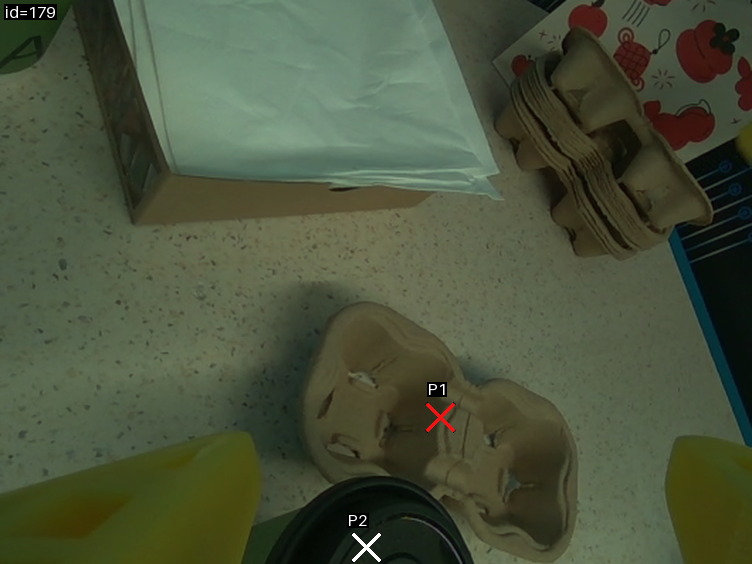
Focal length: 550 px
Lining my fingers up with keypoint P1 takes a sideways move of 1.3 cm to the left.
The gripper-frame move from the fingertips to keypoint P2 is 3.1 cm to the left, 9.4 cm down and 5.0 cm forward.
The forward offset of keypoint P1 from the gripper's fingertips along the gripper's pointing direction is 18.2 cm.
